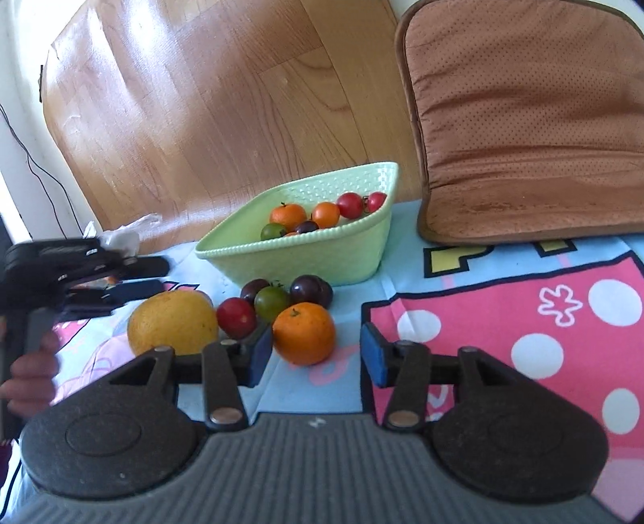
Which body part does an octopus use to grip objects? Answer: An octopus grips objects with the suckers on its arms.
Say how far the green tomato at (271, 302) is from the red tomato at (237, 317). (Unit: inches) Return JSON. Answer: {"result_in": 1.0}
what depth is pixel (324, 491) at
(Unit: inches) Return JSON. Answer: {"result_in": 1.5}
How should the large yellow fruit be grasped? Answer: It should be held gently around its sides with even pressure to avoid bruising it.
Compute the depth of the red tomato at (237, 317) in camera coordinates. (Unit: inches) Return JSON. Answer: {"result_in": 7.8}
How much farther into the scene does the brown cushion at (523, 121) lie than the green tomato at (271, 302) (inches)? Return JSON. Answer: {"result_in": 1.7}
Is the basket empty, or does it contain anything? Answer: The basket contains several small round fruits or vegetables.
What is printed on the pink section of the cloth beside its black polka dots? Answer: The polka dots are white, with a white flower-like outline beside them.
